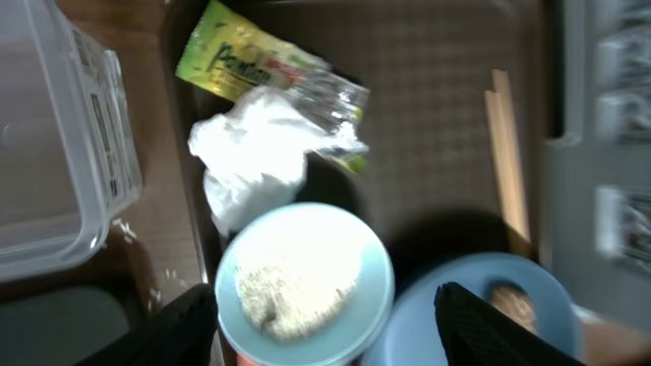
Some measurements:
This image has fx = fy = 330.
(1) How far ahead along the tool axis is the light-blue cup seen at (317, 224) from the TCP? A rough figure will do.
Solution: 12 centimetres.
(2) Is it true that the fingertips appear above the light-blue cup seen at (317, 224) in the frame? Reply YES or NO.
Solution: NO.
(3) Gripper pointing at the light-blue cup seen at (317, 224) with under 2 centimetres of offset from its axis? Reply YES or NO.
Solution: NO.
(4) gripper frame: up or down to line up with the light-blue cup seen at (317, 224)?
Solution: Down.
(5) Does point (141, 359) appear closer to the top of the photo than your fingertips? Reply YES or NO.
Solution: NO.
